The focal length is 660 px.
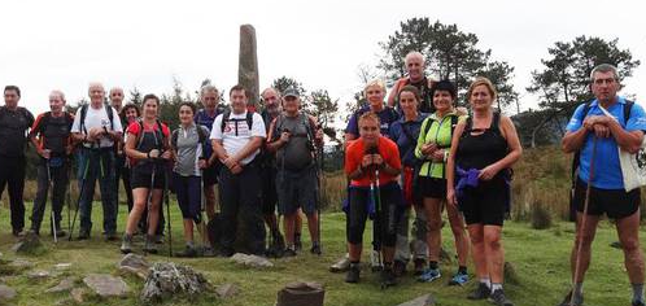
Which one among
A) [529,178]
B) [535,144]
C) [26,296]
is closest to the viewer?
[26,296]

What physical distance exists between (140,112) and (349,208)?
479 cm

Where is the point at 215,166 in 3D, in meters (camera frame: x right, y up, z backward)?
(-1.39, -0.18, -8.44)

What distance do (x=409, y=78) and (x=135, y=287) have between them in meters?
3.72

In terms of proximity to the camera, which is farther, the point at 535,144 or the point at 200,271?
the point at 535,144

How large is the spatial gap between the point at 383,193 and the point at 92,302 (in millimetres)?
2938

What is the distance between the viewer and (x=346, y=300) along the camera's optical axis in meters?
5.70

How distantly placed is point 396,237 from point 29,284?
141 inches

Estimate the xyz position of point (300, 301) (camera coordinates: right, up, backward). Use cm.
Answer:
(-16, -104, -457)

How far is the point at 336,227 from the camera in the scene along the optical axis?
10.9m

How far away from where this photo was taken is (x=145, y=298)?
5.19 meters

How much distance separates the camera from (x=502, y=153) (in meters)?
5.88

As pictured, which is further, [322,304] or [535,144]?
[535,144]

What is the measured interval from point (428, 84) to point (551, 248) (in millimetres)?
3551

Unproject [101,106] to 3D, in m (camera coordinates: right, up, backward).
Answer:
(-3.09, 0.65, -9.00)

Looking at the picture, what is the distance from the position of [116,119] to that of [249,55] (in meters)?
2.28

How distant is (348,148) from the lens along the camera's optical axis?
662 cm

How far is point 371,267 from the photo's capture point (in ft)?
23.8

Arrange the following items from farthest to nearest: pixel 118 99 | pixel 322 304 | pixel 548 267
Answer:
pixel 118 99 → pixel 548 267 → pixel 322 304

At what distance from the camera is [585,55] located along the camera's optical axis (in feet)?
155

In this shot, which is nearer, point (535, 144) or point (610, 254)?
point (610, 254)

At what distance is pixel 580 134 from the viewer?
5596mm

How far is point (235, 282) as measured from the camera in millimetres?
6152
